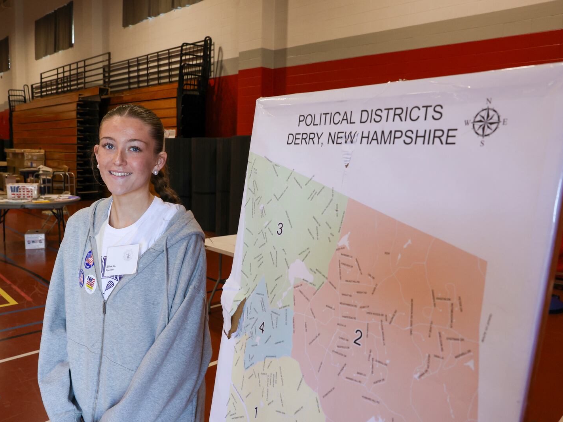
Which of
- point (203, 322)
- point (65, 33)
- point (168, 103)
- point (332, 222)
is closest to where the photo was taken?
point (332, 222)

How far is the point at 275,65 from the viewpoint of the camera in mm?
7910

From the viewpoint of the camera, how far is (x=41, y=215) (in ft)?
31.4

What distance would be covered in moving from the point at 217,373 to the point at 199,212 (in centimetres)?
644

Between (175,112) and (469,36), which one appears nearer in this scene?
(469,36)

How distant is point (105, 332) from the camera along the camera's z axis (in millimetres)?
1383

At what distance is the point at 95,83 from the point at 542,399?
44.1 feet

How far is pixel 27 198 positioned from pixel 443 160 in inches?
259

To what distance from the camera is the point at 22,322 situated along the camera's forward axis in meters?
3.86

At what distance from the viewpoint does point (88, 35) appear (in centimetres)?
1241

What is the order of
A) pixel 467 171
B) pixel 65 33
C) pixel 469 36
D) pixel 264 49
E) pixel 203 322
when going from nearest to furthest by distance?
pixel 467 171
pixel 203 322
pixel 469 36
pixel 264 49
pixel 65 33

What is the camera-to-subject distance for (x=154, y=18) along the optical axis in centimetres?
1021

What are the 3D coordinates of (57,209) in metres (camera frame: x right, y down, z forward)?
(-3.70, -0.03, 6.89)

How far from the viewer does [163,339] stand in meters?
1.31

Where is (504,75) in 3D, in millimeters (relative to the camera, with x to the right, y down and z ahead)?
(449, -272, 861)

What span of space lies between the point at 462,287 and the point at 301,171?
22.6 inches

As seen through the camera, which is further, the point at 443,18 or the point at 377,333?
the point at 443,18

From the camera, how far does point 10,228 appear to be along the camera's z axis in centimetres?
802

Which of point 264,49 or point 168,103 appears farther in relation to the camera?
point 168,103

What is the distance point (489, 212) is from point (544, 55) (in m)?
5.44

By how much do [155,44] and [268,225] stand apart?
33.6 feet

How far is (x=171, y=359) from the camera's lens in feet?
4.40

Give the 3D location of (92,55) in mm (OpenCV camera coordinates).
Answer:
(-5608, -4606, 12402)
